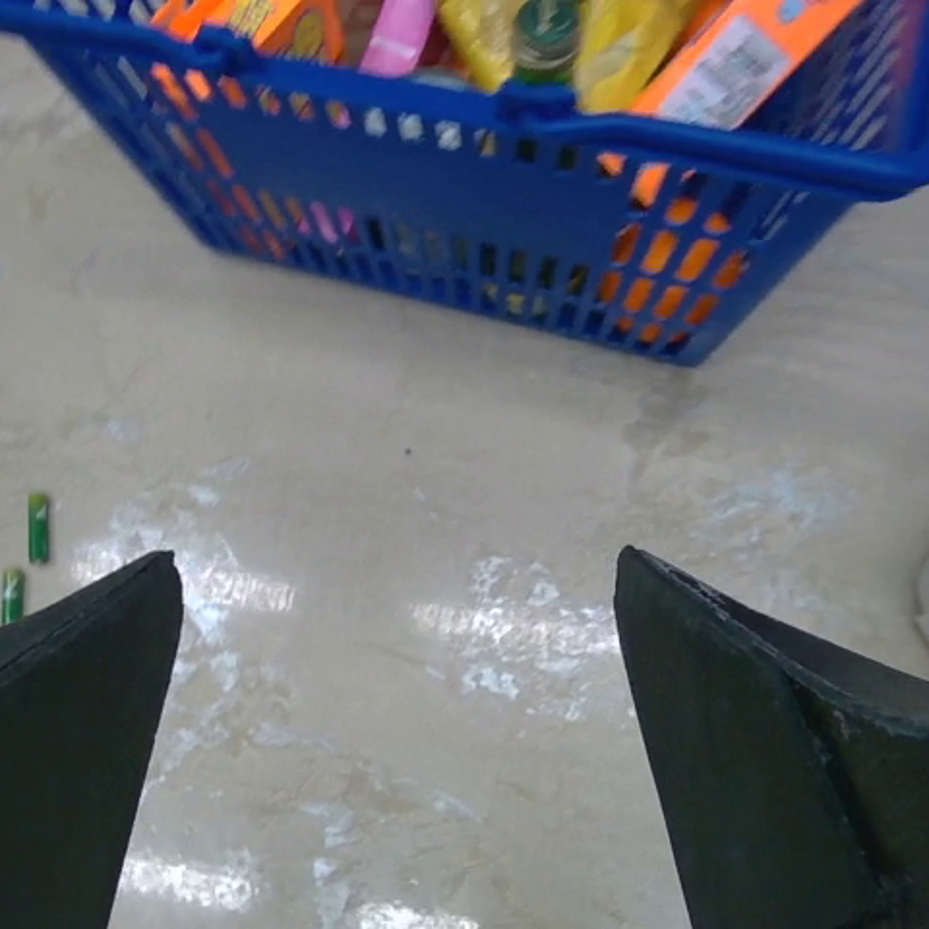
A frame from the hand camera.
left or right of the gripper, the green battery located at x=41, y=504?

left

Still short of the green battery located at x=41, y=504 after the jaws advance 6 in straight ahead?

yep

